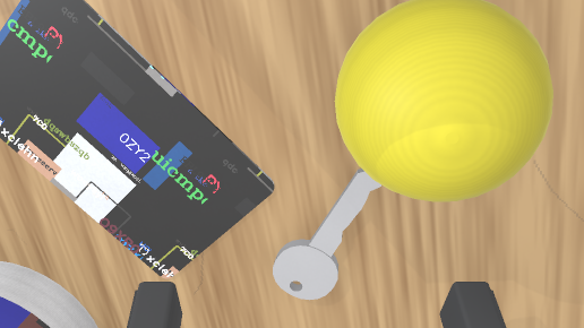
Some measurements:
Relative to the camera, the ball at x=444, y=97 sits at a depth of 0.085 meters.
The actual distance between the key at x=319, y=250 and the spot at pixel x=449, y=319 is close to 0.039 meters.
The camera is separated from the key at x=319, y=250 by 0.148 meters.
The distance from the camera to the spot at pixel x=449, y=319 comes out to 0.131 meters.
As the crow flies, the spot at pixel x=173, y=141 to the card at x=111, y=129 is 0.019 meters.
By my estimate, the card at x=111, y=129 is 0.144 meters from the camera.
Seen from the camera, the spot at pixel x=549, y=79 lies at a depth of 0.093 meters.
